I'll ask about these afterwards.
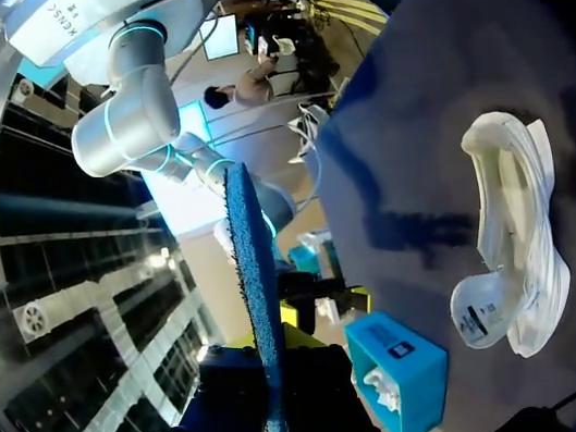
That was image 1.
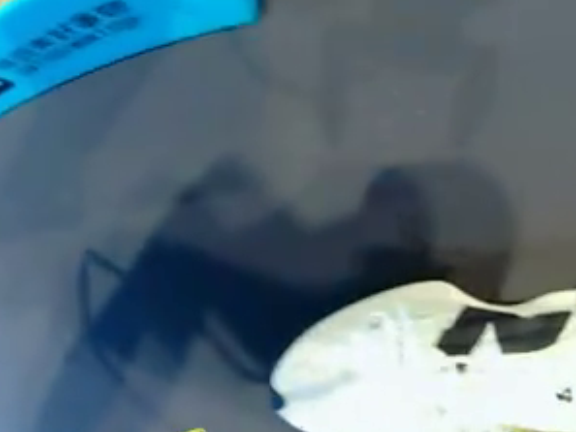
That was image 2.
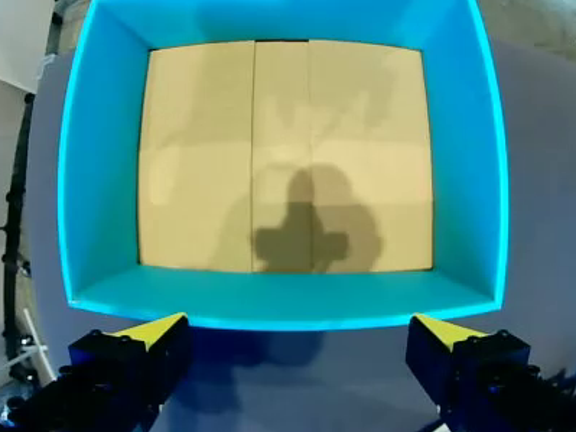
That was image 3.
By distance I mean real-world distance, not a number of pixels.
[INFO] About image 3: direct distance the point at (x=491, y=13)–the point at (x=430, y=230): 5.0ft.
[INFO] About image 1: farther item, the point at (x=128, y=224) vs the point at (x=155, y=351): The point at (x=128, y=224).
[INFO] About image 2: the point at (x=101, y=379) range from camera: 1.1ft.
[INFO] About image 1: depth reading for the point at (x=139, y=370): 10.7ft.
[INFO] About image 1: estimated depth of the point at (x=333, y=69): 5.6ft.
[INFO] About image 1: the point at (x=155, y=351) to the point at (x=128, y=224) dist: 10.8ft.
